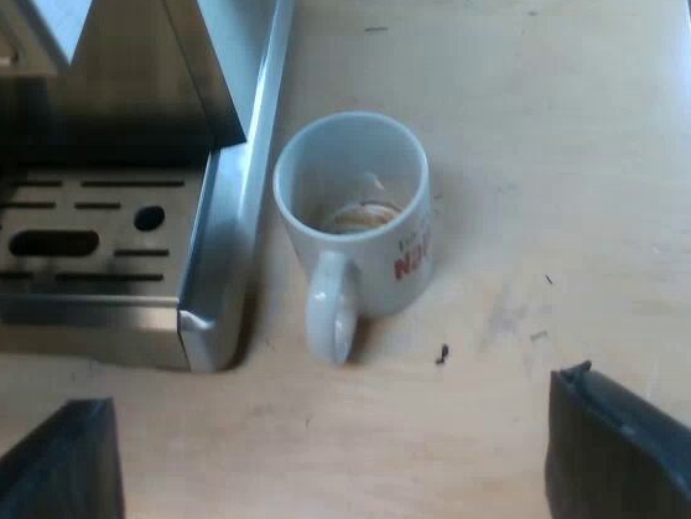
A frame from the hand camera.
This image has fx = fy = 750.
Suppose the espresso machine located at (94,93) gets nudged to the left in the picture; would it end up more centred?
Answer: No.
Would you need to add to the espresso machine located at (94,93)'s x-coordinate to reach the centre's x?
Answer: Yes.
